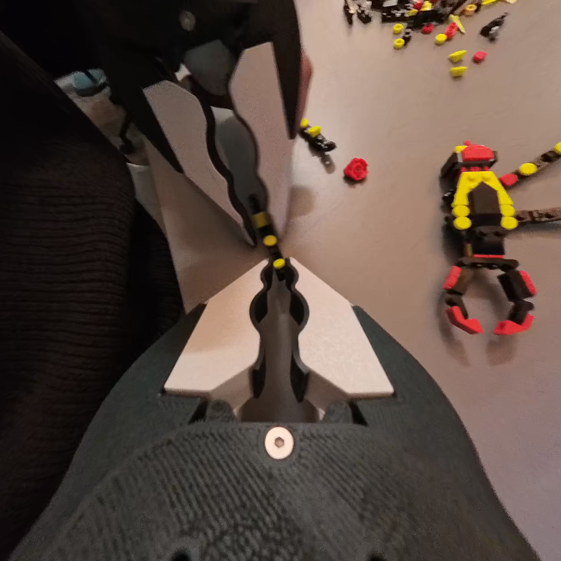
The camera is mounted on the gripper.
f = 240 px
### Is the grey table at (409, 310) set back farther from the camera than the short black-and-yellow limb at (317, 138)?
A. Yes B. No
B. No

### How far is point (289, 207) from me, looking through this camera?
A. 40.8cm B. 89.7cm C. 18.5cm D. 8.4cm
C. 18.5cm

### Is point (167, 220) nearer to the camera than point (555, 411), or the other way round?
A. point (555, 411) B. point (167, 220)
A. point (555, 411)

